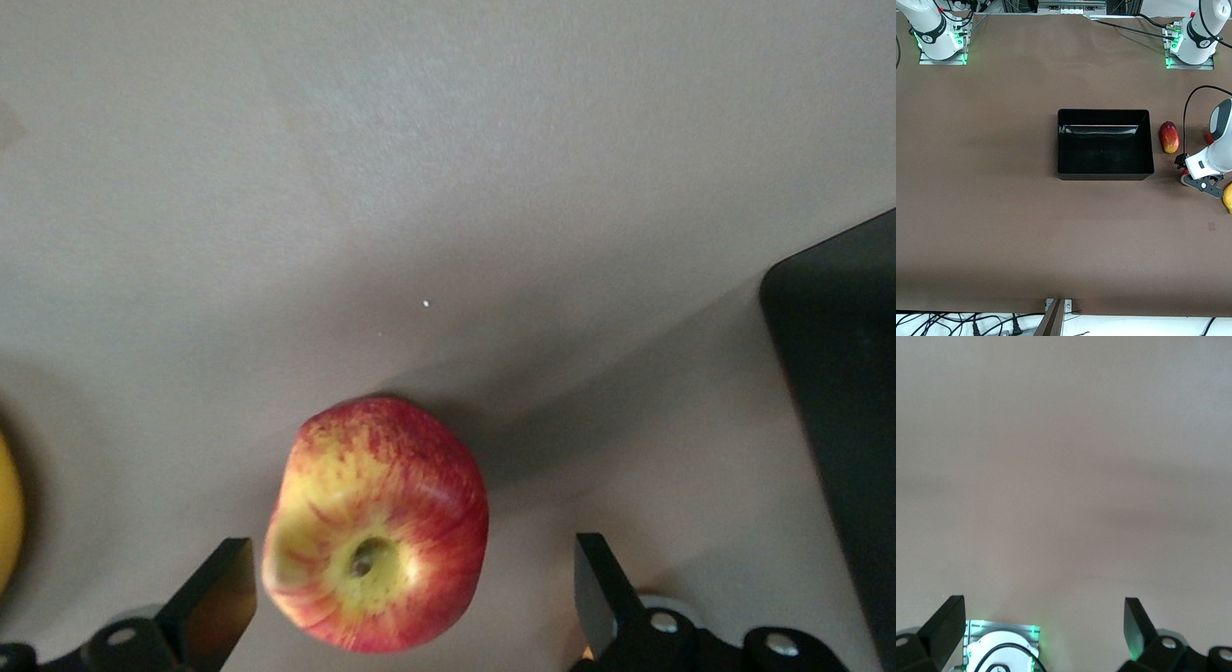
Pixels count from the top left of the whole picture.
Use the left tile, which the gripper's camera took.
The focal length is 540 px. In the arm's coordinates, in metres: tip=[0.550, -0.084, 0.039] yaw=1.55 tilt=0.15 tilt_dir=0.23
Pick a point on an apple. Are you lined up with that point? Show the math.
Apple: pixel (375, 525)
Spot straight below the gripper: (417, 546)
Offset right in the picture ≈ -0.011 m
Offset up in the picture ≈ 0.016 m
Picture right, in the arm's axes = (cos(yaw), sin(yaw)) = (cos(1.55), sin(1.55)) = (0.021, 1.000)
Picture up, in the arm's axes = (-sin(yaw), cos(yaw)) = (-1.000, 0.021)
Move = offset right × picture right + offset up × picture up = -0.011 × (0.021, 1.000) + 0.016 × (-1.000, 0.021) = (-0.016, -0.011) m
Target = tip + move = (0.550, -0.084) + (-0.016, -0.011) = (0.534, -0.095) m
Distance to move = √((-0.016)² + (-0.011)²) = 0.019 m
Lined up (within 0.02 m)? 0.019 < 0.02, so yes
